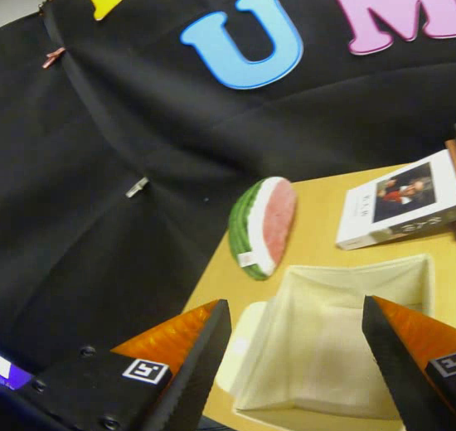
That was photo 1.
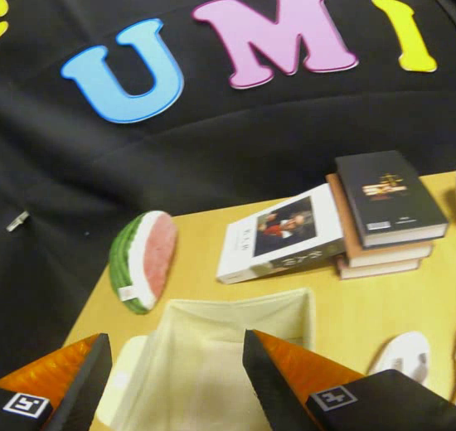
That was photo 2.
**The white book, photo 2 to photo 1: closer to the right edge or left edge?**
Right edge.

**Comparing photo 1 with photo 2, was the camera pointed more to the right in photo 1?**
No.

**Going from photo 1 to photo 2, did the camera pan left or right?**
Right.

